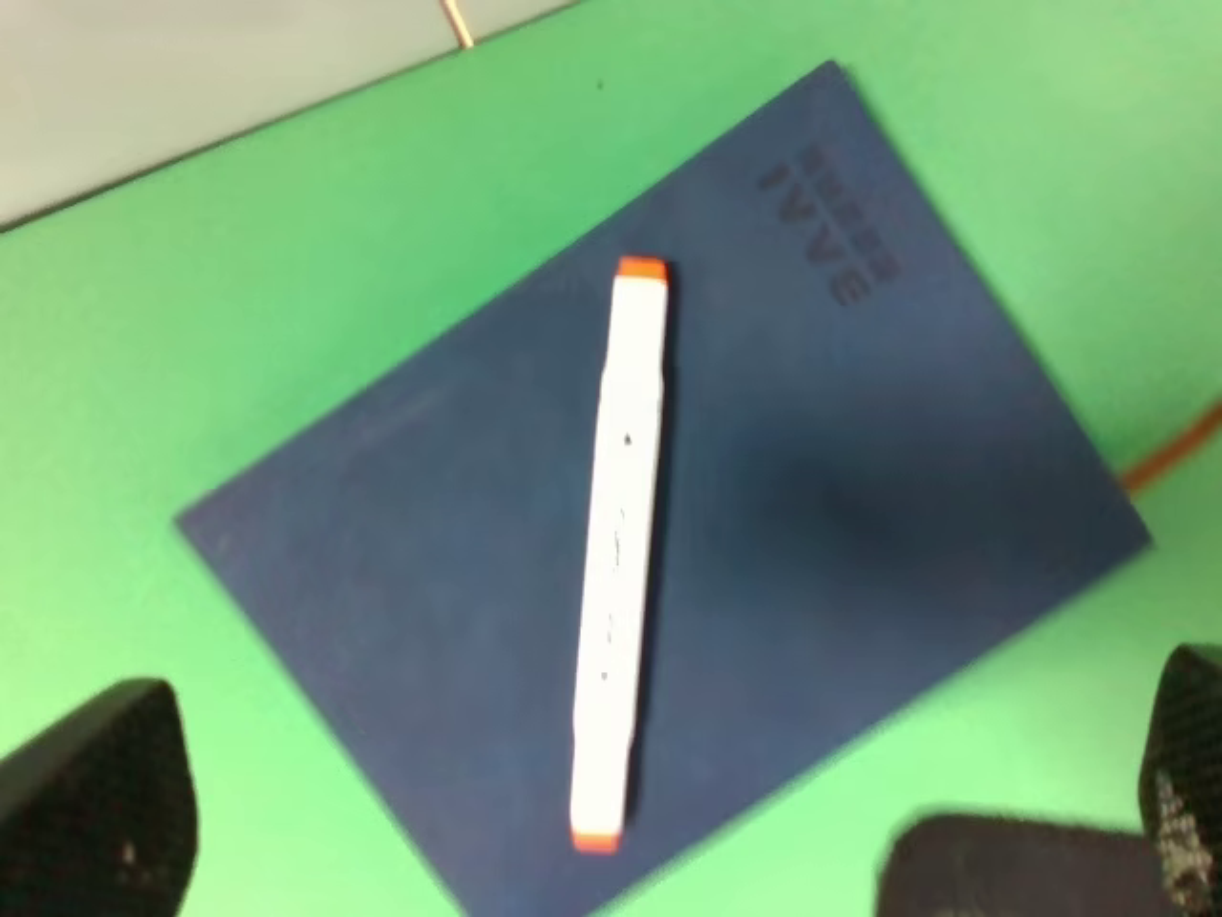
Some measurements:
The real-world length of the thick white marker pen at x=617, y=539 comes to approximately 16.6 centimetres.
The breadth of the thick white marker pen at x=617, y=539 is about 1.7 centimetres.
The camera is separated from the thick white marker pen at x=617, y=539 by 31.3 centimetres.
